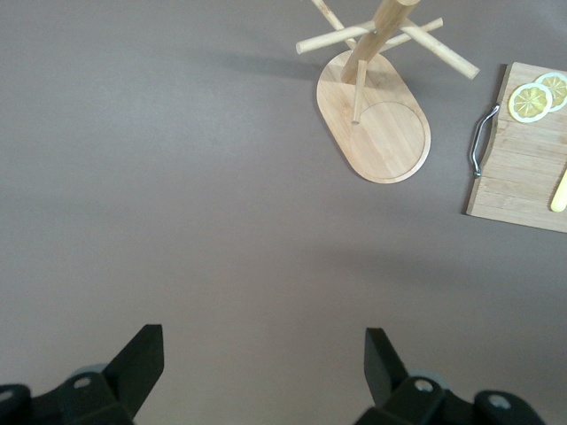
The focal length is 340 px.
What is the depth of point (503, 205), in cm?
55.4
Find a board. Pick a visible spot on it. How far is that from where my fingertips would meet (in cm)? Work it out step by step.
Where the fingertips would meet: at (264, 346), depth ≈ 16.4 cm
Board: at (384, 148), depth ≈ 54.9 cm
Ahead = object depth − fingertip depth = 54.9 − 16.4 = 38.5 cm
Right of the fingertips ≈ 16.8 cm
Down from the fingertips ≈ -17.1 cm
Distance = √(ahead² + right² + down²) = √(38.5² + 16.8² + (-17.1)²) = 45.4 cm
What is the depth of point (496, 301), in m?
0.597
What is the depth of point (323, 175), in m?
0.567
